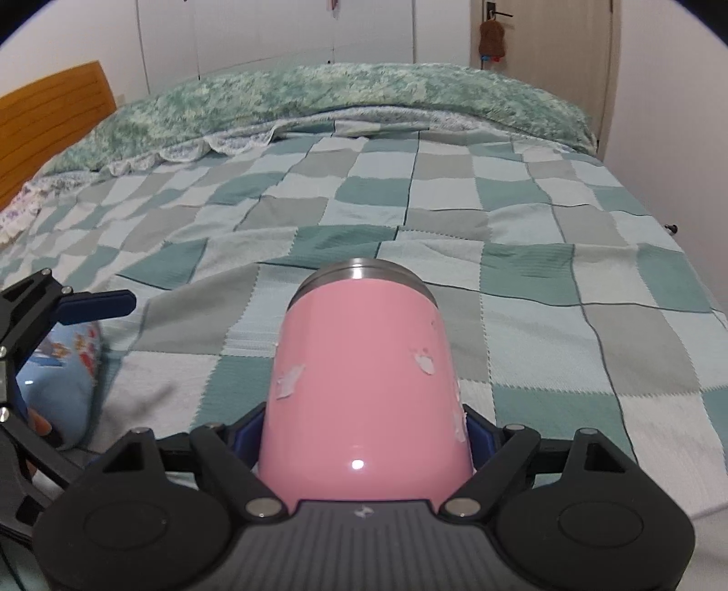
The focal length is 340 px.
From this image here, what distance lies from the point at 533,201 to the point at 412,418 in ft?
1.388

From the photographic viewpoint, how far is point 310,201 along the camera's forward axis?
415 millimetres

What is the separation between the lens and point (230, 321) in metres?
0.269

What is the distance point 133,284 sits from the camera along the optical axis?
305 mm

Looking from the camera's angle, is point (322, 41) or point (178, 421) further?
point (322, 41)

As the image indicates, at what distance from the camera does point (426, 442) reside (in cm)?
8.7

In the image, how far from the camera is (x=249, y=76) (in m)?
0.748

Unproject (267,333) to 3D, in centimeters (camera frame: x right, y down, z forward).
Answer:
(-7.8, 0.5, 25.8)

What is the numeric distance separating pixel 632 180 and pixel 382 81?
167.0cm

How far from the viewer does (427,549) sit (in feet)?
0.151

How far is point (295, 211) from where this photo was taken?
39.2 centimetres

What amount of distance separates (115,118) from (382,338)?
1301mm

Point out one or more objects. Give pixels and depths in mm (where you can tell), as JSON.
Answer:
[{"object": "fluffy green blanket", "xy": [364, 95], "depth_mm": 630}, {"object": "pink cup", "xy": [364, 377], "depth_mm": 97}, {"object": "wooden headboard", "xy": [49, 113]}]

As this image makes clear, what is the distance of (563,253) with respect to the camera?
30.3 centimetres

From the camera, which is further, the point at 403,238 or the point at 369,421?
the point at 403,238

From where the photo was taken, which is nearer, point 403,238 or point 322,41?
point 403,238

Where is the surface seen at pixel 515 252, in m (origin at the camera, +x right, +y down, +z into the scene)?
(0.152, -0.078, 0.318)

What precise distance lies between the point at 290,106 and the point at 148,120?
0.520m
